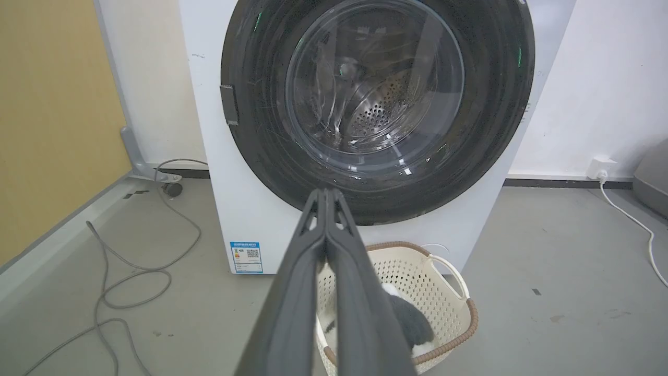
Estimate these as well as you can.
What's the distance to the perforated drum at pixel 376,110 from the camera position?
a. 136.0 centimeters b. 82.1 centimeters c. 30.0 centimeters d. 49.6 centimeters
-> d
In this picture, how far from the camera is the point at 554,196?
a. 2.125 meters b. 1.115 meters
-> b
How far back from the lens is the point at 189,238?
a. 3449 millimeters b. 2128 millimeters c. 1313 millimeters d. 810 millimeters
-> d
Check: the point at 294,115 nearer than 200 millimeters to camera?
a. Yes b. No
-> b
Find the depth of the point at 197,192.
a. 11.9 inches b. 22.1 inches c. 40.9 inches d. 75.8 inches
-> c
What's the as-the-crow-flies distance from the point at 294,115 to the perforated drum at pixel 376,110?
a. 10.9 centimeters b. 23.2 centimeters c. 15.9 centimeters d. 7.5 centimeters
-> c
